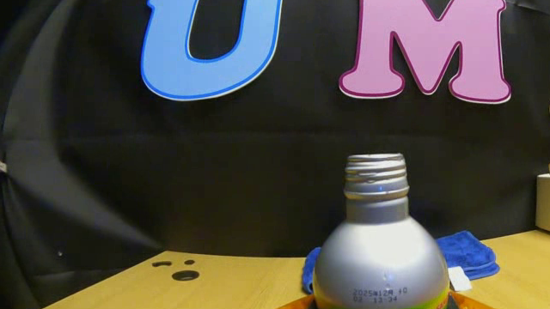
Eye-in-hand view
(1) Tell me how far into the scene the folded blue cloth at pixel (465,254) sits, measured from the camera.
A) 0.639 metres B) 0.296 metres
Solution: B)
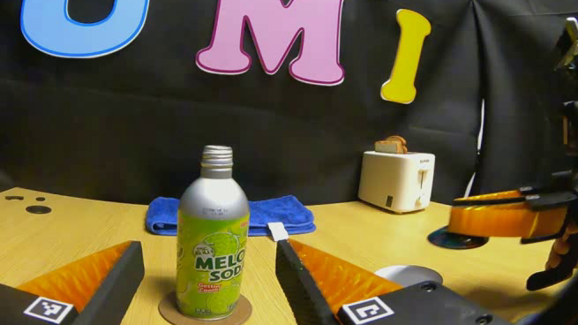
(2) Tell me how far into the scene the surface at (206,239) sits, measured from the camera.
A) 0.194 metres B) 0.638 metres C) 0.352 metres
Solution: A)
